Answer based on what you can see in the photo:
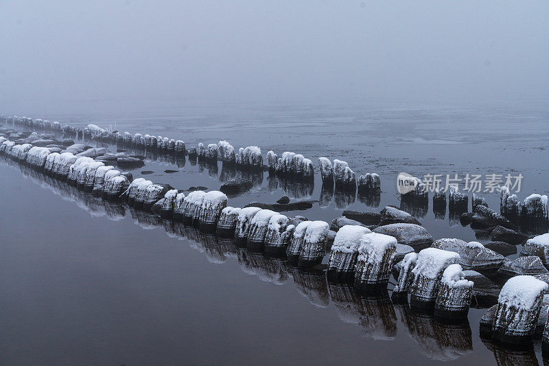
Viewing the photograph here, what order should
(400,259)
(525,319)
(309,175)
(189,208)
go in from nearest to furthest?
(525,319) → (400,259) → (189,208) → (309,175)

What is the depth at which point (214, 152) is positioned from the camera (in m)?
32.4

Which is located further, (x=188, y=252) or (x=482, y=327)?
(x=188, y=252)

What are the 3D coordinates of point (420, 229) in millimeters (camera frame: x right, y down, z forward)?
(4101, 1293, 15508)

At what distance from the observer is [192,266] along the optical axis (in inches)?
551

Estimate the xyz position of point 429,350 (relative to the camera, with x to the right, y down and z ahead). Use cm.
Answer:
(272, 293, 966)

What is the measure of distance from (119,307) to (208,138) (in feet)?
115

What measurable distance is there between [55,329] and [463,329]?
7706 mm

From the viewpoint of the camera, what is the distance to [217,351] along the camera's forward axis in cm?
967

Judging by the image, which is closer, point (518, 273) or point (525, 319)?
point (525, 319)

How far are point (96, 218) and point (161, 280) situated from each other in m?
7.02

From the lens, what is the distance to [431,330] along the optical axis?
401 inches

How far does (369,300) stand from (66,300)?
6482mm

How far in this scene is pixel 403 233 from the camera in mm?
15195

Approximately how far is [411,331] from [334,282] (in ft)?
8.13

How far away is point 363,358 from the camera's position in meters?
9.37

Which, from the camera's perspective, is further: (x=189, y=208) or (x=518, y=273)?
(x=189, y=208)

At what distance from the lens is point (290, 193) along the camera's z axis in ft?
77.8

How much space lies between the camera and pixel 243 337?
10.1 metres

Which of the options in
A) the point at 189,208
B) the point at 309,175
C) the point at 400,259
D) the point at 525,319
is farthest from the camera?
the point at 309,175

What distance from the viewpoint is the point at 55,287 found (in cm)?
1264

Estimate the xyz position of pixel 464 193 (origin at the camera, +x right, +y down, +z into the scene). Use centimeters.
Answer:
(697, 40, 2019)

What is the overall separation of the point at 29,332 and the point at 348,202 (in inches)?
536
